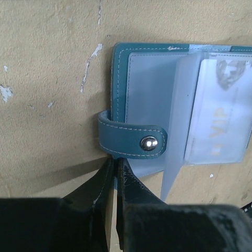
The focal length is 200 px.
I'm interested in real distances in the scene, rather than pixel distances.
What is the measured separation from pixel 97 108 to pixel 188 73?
0.07 m

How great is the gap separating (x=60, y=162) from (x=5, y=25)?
8.2cm

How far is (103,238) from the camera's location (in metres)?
0.06

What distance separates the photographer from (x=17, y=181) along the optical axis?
12.6 cm

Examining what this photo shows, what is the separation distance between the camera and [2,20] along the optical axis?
9.3 centimetres

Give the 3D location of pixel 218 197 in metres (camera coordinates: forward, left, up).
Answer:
(0.255, -0.117, -0.091)

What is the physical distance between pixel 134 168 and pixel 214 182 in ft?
0.44

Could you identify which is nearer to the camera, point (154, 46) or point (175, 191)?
point (154, 46)

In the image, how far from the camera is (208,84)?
0.15 m

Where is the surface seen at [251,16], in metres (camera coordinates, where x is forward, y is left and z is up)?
(0.161, -0.100, 0.087)

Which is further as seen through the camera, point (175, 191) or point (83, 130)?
point (175, 191)

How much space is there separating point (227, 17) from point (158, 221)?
6.63 inches

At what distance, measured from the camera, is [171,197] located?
20.7 centimetres

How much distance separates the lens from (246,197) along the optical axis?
29.4cm

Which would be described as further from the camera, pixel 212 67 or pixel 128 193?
pixel 212 67

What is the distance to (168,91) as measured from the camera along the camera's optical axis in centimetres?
13.9

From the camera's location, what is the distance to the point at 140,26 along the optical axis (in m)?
0.12

